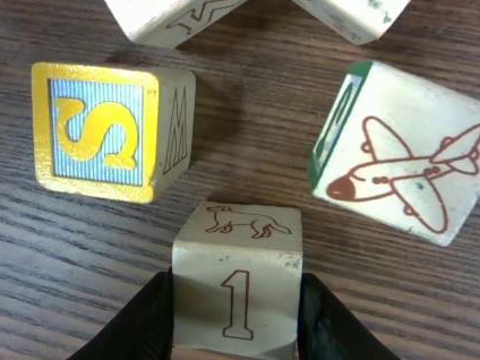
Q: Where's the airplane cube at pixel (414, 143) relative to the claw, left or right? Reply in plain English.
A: The answer is right.
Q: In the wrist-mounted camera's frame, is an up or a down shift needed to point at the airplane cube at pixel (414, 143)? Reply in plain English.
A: Camera frame says up.
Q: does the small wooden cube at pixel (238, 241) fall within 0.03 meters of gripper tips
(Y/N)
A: Y
